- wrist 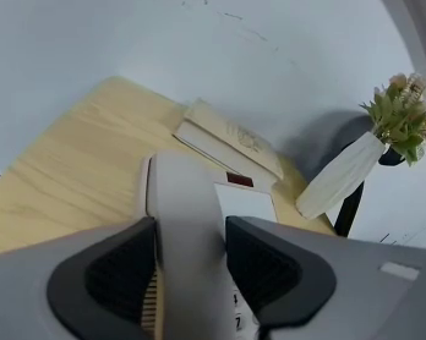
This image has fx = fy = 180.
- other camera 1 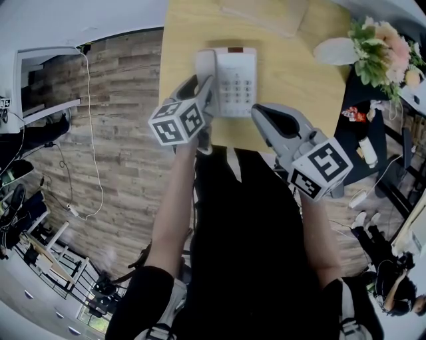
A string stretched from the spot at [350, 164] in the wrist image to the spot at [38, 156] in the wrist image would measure 50 centimetres.
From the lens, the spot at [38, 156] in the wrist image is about 16 centimetres away.
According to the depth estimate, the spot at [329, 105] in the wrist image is 54 centimetres from the camera.
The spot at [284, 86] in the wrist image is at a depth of 47 centimetres.
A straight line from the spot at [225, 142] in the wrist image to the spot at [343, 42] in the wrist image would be 48 centimetres long.
